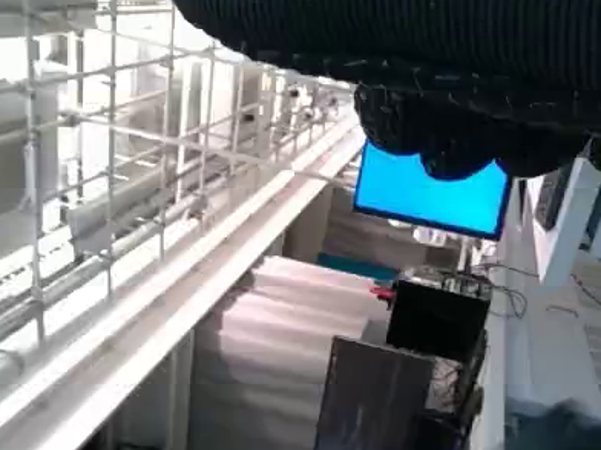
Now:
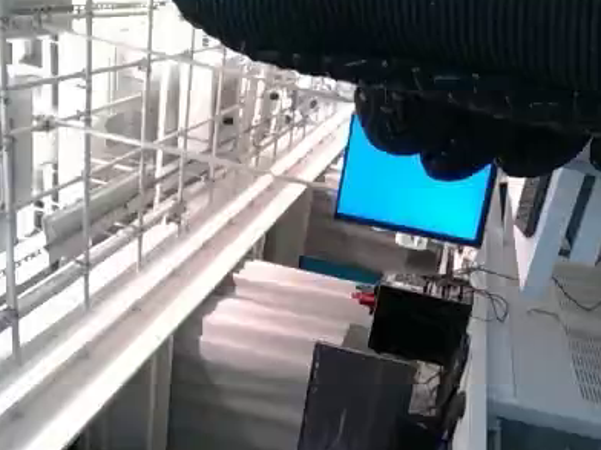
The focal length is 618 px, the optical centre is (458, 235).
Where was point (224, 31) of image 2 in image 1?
on the gripper
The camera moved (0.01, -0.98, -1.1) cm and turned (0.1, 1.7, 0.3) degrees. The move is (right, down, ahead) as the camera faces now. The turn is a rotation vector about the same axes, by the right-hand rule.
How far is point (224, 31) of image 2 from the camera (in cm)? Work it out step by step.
In image 1: it moves with the camera, so can't triangulate
Depth by eye: about 8.1 cm
